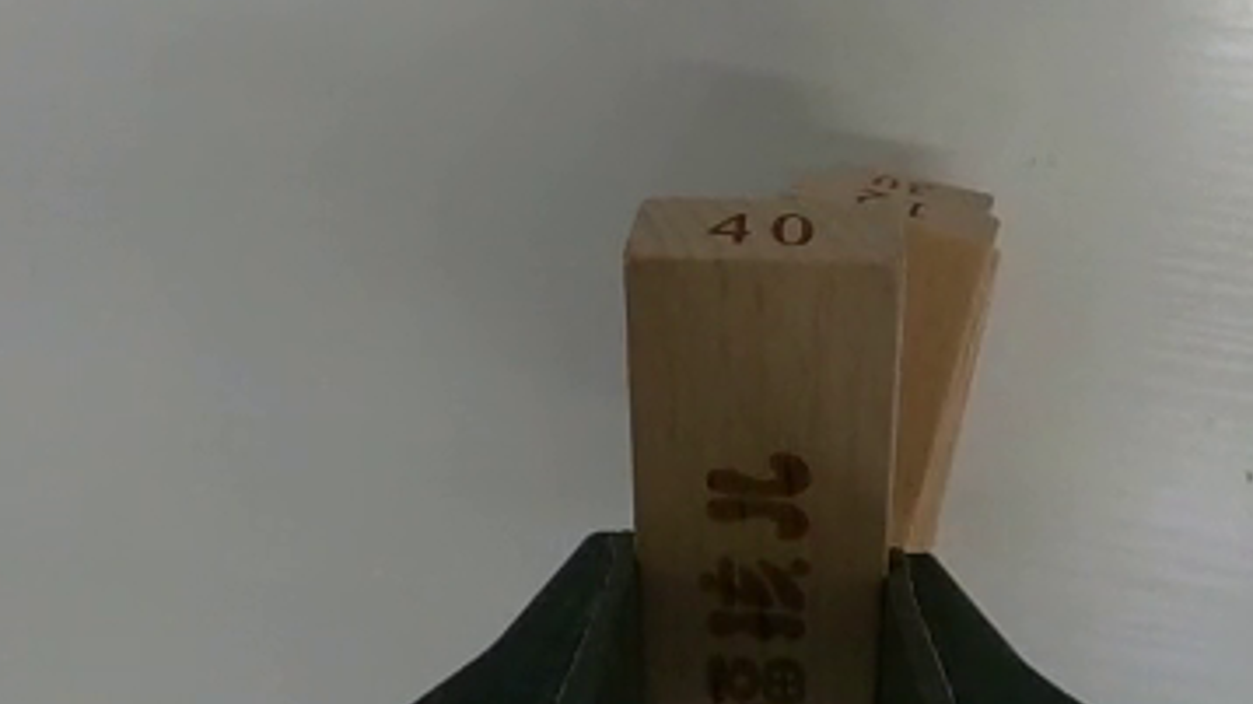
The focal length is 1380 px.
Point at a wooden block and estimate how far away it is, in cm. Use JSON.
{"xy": [761, 302], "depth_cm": 12.1}
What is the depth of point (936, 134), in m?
0.236
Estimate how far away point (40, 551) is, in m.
0.311
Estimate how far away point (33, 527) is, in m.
0.309
